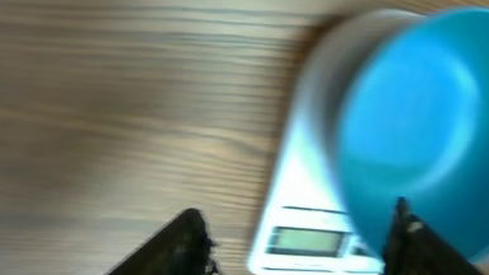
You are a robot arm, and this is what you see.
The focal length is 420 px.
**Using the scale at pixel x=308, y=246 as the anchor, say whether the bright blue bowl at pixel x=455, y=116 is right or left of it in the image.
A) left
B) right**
B

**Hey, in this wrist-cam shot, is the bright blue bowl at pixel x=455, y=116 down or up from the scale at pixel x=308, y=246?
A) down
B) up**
B

